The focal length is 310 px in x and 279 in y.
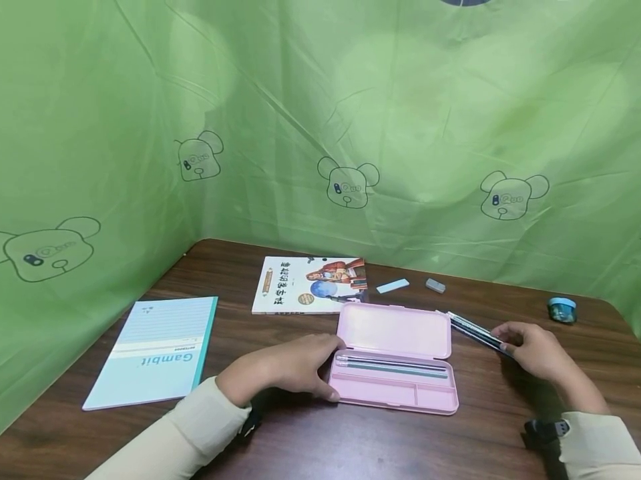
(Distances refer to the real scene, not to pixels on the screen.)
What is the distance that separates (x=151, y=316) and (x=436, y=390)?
51.8cm

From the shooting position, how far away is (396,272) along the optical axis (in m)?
0.715

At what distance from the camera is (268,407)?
0.482 m

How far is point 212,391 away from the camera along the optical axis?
1.233ft

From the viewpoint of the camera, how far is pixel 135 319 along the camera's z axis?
23.76 inches

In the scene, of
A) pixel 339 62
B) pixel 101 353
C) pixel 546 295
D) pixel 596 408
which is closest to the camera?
pixel 596 408

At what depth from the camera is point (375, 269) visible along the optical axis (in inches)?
28.21

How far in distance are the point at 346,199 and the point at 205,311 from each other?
36.1 centimetres

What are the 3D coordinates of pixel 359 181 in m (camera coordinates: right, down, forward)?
(0.077, -0.126, 0.598)

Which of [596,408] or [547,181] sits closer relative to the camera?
[596,408]

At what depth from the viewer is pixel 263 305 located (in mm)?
624

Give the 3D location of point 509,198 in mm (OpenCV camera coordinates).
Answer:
(365, -90, 563)

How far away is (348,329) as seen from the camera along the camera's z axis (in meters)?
0.548

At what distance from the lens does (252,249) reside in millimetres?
783

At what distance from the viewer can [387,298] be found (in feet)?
2.129

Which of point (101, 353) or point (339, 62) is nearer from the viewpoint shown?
point (339, 62)

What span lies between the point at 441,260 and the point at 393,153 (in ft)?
1.003

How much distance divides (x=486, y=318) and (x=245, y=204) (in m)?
0.584

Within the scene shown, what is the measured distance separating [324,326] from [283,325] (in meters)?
0.076

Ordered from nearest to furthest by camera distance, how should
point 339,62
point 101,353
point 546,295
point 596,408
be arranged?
point 596,408 < point 339,62 < point 101,353 < point 546,295

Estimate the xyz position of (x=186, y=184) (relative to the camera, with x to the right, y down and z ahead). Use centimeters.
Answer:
(-27.3, -12.9, 67.8)

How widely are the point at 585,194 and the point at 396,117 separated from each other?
0.386 m
